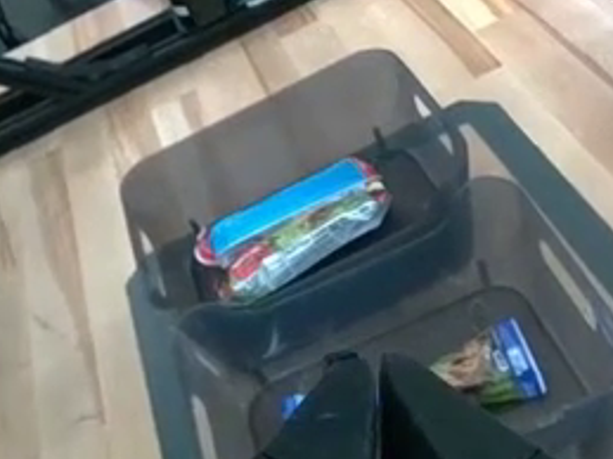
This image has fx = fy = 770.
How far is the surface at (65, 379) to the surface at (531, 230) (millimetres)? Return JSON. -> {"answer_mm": 318}
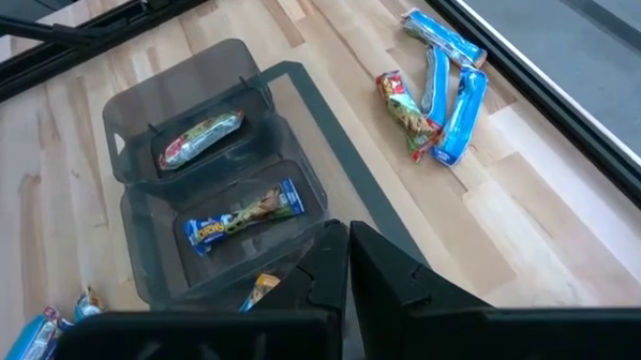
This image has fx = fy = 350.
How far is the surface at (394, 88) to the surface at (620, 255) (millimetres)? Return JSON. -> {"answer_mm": 286}
